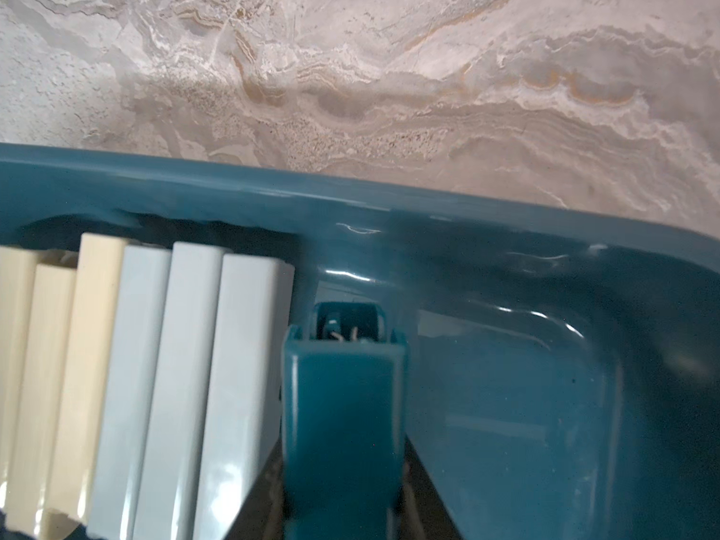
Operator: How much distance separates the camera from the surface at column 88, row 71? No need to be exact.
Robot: I'd estimate 21 cm.
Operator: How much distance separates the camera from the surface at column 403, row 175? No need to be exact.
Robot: I'd estimate 17 cm.
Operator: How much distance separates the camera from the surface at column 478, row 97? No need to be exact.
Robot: I'd estimate 17 cm.
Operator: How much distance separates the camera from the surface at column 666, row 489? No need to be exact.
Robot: I'd estimate 12 cm.
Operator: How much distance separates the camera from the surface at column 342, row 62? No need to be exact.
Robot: I'd estimate 18 cm.
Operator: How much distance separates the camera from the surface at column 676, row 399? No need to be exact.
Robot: I'd estimate 12 cm.
